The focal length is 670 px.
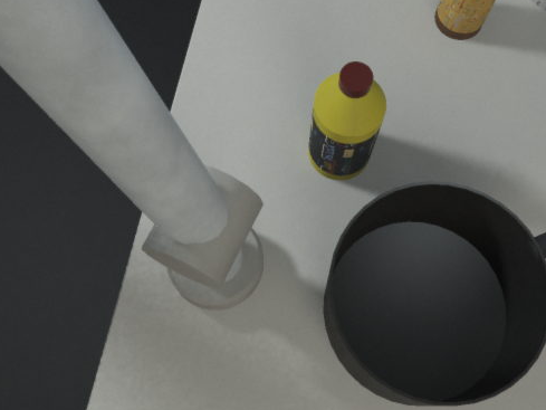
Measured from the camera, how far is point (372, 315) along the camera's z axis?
684mm

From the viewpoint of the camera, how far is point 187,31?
179.6 centimetres

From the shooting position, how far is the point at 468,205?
0.64m

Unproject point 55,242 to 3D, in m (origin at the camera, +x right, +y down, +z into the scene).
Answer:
(-0.518, 0.091, 1.614)

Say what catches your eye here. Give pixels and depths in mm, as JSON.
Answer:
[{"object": "bottle", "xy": [345, 122], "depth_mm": 613}, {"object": "pot", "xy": [456, 287], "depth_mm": 692}]

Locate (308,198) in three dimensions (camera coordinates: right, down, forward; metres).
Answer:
(0.039, -0.007, 0.728)

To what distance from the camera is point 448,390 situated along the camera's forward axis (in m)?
0.66

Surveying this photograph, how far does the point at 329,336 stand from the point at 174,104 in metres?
0.32

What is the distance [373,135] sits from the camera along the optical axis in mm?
642

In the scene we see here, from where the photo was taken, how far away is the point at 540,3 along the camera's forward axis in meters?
0.80

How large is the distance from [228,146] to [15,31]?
0.46 m

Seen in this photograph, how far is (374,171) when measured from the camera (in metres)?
0.74

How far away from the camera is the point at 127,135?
382 mm
